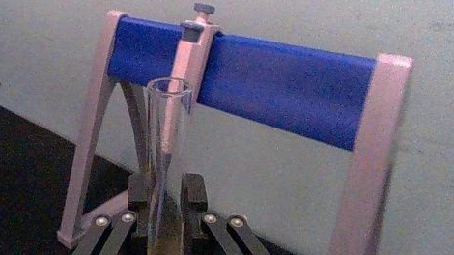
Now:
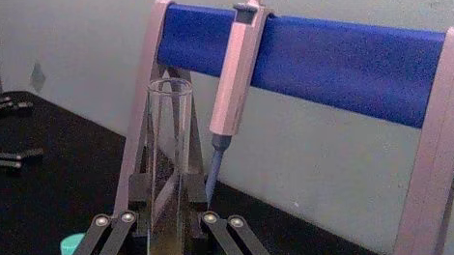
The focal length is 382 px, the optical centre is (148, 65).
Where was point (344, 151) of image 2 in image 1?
[289, 166]
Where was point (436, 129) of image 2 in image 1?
[367, 150]
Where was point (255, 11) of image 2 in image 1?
[202, 29]
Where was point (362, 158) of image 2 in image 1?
[306, 173]
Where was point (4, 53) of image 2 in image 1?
out of view
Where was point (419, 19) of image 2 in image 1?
[359, 41]
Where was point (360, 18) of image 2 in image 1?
[306, 38]
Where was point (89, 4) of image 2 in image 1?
[46, 10]
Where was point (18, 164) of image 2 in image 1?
out of view
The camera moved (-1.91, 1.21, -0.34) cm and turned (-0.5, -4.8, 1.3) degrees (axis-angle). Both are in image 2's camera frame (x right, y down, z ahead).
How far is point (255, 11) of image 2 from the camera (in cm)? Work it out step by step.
In image 1: (202, 29)
Lens distortion: small
Corrected for the turn = (202, 29) rotated by (0.5, 4.8, -1.3) degrees = (234, 23)
Shift in x = 234 - 255 = -21 px
Pixels from centre = 234 - 148 = 86 px
Depth = (focal length * move right - pixels from centre * move ahead) / shift = (382 * (-1.91) - 86 * (-0.34)) / (-21) = (-729.62 - (-29.24)) / (-21) = -700.38 / (-21) = 33.4 cm
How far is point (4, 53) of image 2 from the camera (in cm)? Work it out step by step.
In image 1: out of view, so can't triangulate
Estimated depth ≈ 100.6 cm
